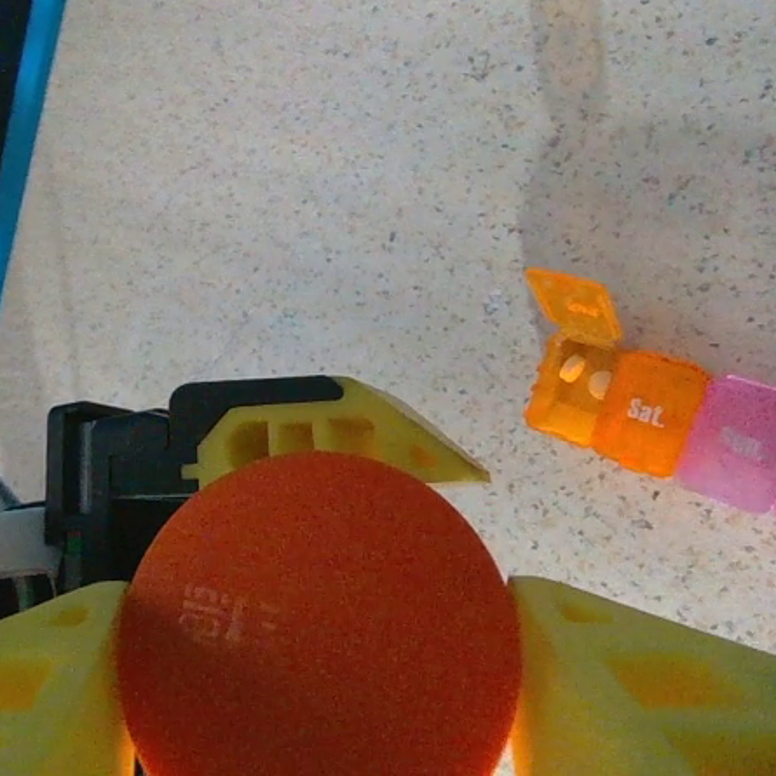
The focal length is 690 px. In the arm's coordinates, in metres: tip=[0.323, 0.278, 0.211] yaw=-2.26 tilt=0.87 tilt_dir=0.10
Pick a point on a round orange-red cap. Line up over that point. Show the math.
Round orange-red cap: at (321, 619)
Where the gripper would land: (324, 618)
Error right in the picture ≈ 0.010 m
Error up in the picture ≈ 0.004 m
Picture right, in the arm's axes = (cos(yaw), sin(yaw)) = (cos(-2.26), sin(-2.26)) = (-0.636, -0.772)
Picture up, in the arm's axes = (-sin(yaw), cos(yaw)) = (0.772, -0.636)
Move = error right × picture right + error up × picture up = 0.010 × (-0.636, -0.772) + 0.004 × (0.772, -0.636) = (-0.003, -0.010) m
Goal = tip + move = (0.323, 0.278) + (-0.003, -0.010) = (0.320, 0.268) m
Length of the move = √((-0.003)² + (-0.010)²) = 0.010 m
Lined up before moving (within 0.02 m)? 0.010 < 0.02, so yes
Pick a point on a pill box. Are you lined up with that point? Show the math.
Pill box: at (748, 426)
Where the gripper would land: (324, 618)
Error right in the picture ≈ 0.027 m
Error up in the picture ≈ 0.027 m
Picture right, in the arm's axes = (cos(yaw), sin(yaw)) = (cos(-2.26), sin(-2.26)) = (-0.636, -0.772)
Picture up, in the arm's axes = (-sin(yaw), cos(yaw)) = (0.772, -0.636)
Move = error right × picture right + error up × picture up = 0.027 × (-0.636, -0.772) + 0.027 × (0.772, -0.636) = (0.004, -0.038) m
Goal = tip + move = (0.323, 0.278) + (0.004, -0.038) = (0.327, 0.240) m
Length of the move = √(0.004² + (-0.038)²) = 0.038 m
Lined up (within 0.02 m)? 0.038 ≥ 0.02, so no
